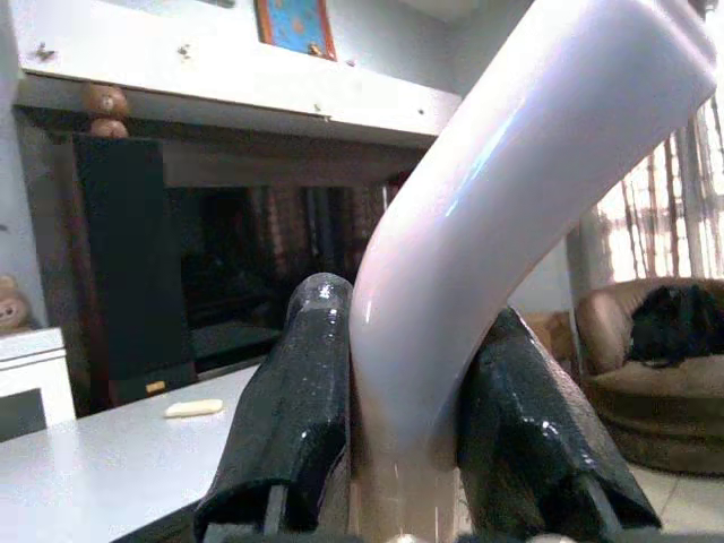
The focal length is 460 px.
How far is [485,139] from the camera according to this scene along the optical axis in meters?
0.060

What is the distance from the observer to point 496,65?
0.210ft

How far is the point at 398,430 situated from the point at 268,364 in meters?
0.022

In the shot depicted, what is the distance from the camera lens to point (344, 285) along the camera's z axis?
0.086 m

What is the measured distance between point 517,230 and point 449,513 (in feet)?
0.169

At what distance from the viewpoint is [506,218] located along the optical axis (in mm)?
60

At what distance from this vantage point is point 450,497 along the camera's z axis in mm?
77

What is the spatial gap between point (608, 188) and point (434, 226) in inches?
1.01

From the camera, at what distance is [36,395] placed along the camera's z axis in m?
0.979

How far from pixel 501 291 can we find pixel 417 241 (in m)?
0.014

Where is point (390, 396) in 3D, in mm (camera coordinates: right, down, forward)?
(4, 19, 67)

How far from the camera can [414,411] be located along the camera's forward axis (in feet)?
0.221

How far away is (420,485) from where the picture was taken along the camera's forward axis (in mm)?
73

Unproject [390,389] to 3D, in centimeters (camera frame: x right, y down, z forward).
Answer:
(0.4, 1.8, 6.6)

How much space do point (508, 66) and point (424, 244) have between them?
0.087 ft

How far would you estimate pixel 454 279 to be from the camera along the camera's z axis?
0.200ft

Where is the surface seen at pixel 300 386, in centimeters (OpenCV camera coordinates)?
(-0.8, 1.6, 5.9)

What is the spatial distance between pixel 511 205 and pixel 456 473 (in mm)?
45
